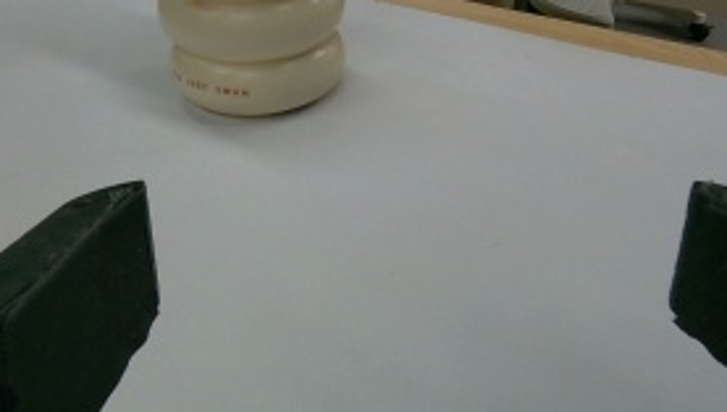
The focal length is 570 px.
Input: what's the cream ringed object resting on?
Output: it's resting on a flat, whitish surface.
Input: Depth reading at the point at (56,350)? (in cm)
Output: Looks like 6.7cm.
Input: Estimate the camera's range to the point at (410,124). (in cm)
Output: 31.0cm from the camera.
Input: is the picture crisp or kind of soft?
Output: it's kind of soft and a bit grainy, with low detail.
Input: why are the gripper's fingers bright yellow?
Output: they aren't yellow, the gripper's fingers are black.
Input: The point at (644,392) or the spot at pixel (250,11): which one is farther away from the camera?
Output: That would be the spot at pixel (250,11).
